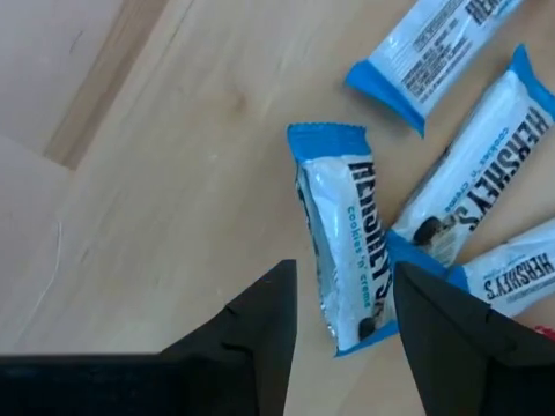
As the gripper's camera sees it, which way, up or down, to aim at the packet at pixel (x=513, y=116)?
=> The gripper should go up.
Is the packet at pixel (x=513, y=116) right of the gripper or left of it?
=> My answer: right.
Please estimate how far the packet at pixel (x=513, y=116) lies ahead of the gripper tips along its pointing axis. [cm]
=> About 4.5 centimeters, forward only.
